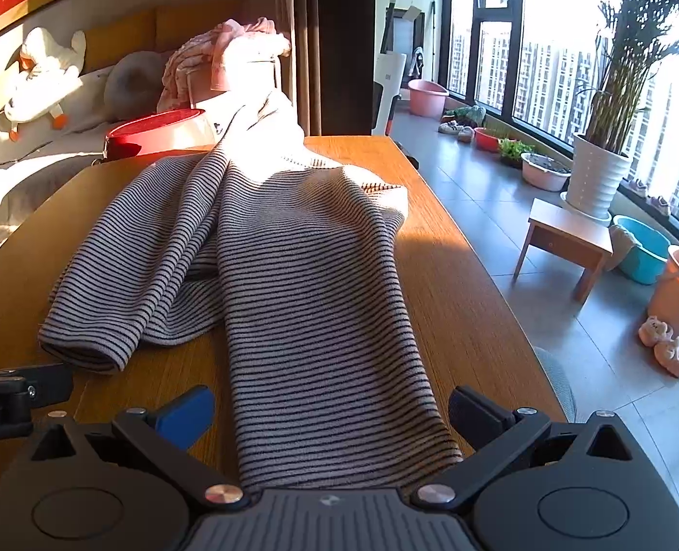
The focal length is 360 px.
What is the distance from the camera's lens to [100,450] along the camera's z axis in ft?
0.23

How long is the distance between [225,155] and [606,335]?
1.23m

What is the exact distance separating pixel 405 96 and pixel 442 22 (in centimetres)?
108.6

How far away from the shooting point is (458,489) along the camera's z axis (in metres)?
0.06

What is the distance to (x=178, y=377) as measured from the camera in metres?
0.18

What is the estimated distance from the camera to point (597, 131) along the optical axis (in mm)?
1327

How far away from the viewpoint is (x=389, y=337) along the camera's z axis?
179 millimetres

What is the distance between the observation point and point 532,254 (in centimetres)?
130.7

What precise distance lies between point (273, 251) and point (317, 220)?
0.147 feet

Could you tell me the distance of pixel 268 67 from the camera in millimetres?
810

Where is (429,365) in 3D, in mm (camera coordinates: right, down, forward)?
(49, 48, 188)

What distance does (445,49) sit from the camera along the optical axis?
333.2cm

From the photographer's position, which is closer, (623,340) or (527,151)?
(623,340)

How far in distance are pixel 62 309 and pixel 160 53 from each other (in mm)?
1494

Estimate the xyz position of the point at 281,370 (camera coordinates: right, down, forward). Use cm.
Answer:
(-2.9, 4.7, 17.4)

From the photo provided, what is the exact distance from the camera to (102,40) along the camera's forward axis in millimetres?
1142

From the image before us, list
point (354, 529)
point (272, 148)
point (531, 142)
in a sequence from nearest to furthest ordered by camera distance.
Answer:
point (354, 529) → point (272, 148) → point (531, 142)

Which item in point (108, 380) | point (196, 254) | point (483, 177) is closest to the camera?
point (108, 380)

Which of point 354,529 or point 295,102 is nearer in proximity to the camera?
point 354,529

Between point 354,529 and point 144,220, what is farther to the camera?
point 144,220

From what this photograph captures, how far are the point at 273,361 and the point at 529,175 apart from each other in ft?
7.22

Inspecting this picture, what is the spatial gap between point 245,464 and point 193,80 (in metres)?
0.96

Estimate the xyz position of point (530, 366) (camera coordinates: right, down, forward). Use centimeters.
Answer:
(11.3, 5.1, 18.6)
